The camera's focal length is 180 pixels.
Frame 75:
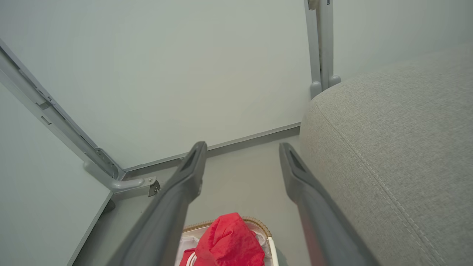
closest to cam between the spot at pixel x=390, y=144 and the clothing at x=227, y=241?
spot at pixel x=390, y=144

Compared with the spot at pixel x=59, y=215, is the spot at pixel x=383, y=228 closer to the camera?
Yes

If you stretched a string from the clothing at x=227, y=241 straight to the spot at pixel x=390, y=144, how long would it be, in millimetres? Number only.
330

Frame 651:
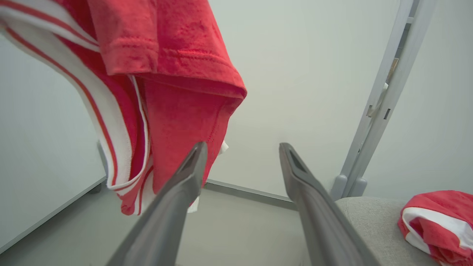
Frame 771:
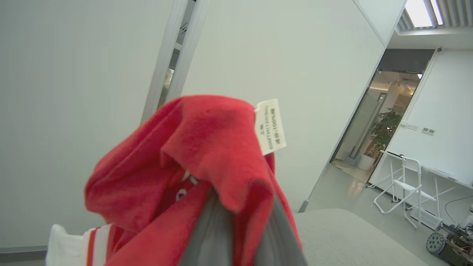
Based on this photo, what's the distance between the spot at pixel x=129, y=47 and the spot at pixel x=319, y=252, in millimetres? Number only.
714

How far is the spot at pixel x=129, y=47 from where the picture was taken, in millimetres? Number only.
447

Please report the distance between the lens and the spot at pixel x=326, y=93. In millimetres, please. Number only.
840

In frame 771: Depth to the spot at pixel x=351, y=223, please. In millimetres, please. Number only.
710

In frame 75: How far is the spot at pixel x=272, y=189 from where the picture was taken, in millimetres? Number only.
661

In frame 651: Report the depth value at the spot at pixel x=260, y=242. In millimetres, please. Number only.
673

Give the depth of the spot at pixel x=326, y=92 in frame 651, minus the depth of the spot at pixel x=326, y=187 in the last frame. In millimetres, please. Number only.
-1845

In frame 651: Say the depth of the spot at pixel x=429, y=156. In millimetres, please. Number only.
560

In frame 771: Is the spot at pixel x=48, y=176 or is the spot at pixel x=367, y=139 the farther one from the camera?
spot at pixel x=367, y=139

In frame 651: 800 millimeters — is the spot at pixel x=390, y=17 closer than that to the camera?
Yes

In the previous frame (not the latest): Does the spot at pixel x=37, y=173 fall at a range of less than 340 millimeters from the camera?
No

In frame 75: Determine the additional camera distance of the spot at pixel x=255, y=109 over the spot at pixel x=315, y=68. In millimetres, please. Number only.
96

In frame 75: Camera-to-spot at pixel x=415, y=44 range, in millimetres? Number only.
564

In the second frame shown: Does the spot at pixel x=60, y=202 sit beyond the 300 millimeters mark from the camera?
Yes

